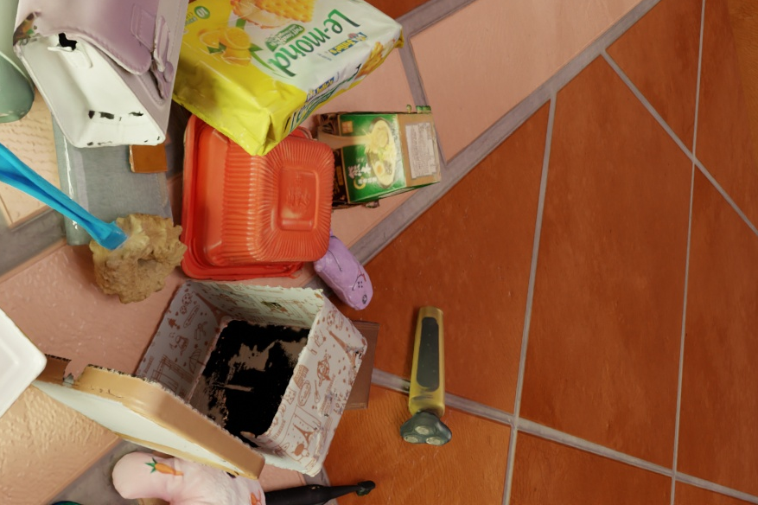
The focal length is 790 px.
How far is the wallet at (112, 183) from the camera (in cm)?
67.4
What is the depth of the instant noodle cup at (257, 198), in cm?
77.5
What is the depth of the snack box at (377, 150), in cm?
87.8
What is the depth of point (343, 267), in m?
0.86
